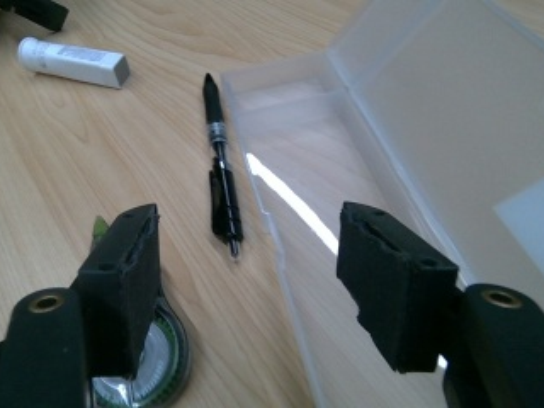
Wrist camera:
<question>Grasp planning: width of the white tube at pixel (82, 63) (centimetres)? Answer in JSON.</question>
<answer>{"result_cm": 2.3}</answer>
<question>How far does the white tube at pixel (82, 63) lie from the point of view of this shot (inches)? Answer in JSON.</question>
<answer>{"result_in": 10.8}</answer>
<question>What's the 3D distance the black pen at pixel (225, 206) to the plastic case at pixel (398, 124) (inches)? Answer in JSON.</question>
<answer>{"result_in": 4.1}</answer>
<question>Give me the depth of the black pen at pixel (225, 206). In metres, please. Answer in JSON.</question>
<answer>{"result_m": 0.199}</answer>
